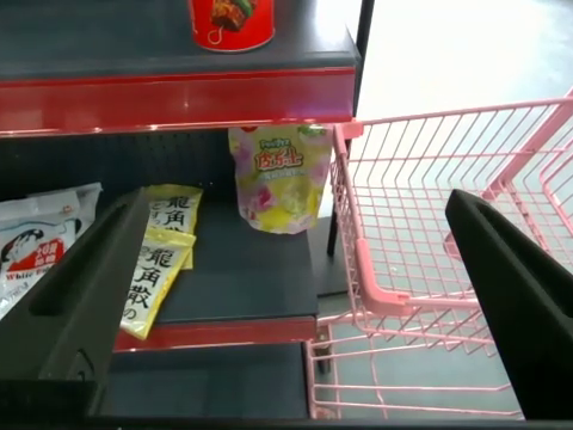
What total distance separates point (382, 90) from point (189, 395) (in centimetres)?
184.8

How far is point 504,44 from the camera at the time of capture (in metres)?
2.514

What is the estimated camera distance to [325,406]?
3.021 ft

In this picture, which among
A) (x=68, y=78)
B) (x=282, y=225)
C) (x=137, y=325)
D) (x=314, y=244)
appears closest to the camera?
(x=68, y=78)

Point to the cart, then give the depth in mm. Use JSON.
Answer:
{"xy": [359, 265], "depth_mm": 422}

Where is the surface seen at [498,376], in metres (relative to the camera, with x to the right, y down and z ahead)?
(0.537, 0.412, 1.029)

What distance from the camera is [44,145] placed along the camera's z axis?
2.259ft

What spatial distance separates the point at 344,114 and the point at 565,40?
2998mm

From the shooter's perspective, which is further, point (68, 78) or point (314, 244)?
point (314, 244)

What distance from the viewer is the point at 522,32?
261.0 cm

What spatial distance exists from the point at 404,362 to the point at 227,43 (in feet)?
3.210

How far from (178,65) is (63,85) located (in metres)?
0.085

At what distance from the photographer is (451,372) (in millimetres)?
1033

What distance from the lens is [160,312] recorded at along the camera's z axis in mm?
607

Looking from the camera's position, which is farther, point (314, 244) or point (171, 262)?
point (314, 244)

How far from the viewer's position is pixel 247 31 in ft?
0.935

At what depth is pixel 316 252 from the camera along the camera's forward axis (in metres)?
1.241

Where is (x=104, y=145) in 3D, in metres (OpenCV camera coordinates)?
(-0.330, -0.126, 0.696)
